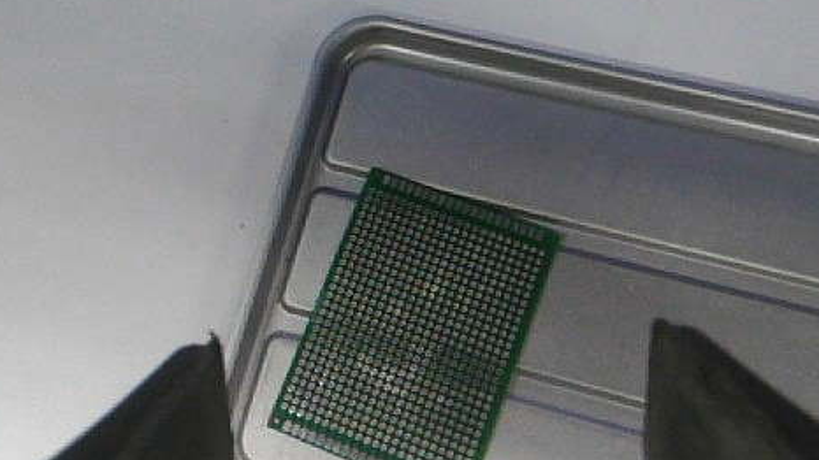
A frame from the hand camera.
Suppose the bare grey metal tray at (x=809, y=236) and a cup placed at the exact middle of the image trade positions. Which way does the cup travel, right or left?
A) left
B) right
B
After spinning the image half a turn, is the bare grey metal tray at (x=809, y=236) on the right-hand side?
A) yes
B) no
B
